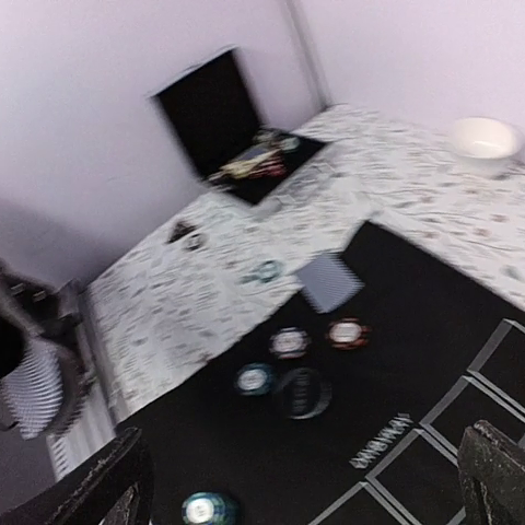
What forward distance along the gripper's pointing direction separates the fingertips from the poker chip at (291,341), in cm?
about 30.2 cm
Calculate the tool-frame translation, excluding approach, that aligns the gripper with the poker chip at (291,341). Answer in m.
0.012 m to the left, 0.193 m down
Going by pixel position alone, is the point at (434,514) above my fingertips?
no
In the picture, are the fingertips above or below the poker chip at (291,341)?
below
